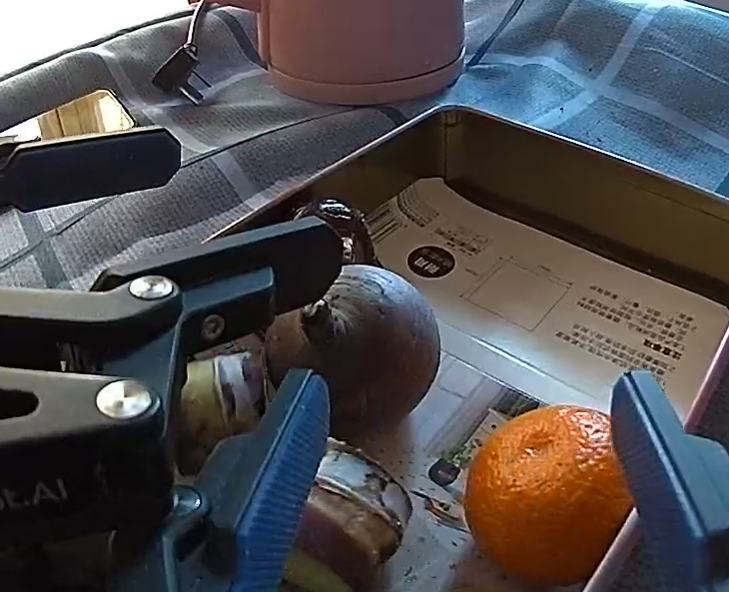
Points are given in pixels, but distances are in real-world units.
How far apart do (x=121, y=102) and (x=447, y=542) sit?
13.51 inches

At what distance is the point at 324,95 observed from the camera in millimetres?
368

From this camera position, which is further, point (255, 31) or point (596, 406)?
point (255, 31)

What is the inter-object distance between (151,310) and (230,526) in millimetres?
36

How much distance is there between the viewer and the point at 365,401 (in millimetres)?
166

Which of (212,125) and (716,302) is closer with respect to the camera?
(716,302)

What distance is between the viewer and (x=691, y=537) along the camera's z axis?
6.8 cm

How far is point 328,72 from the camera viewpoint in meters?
0.361

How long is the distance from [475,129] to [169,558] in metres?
0.228

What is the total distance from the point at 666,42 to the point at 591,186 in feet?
0.569

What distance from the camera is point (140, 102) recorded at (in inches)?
15.08

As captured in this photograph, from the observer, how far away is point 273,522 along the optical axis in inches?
3.36

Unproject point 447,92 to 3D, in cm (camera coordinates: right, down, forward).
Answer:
(5.2, -13.1, 37.6)

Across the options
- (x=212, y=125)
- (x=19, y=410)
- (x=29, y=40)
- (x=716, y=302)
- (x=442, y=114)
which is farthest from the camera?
(x=29, y=40)

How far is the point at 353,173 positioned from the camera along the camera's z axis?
9.16 inches

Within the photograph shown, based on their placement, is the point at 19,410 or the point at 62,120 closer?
the point at 19,410

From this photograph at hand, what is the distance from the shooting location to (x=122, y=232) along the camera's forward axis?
0.272 metres

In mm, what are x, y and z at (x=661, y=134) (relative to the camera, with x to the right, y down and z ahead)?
(164, -88, 303)

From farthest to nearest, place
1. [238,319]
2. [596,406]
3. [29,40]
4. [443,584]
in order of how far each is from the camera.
1. [29,40]
2. [596,406]
3. [443,584]
4. [238,319]

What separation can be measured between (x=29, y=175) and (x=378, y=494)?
0.124 m

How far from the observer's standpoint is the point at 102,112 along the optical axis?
14.24 inches

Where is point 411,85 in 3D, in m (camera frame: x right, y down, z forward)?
(0.028, -0.131, 0.366)

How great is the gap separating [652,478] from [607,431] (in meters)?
0.052
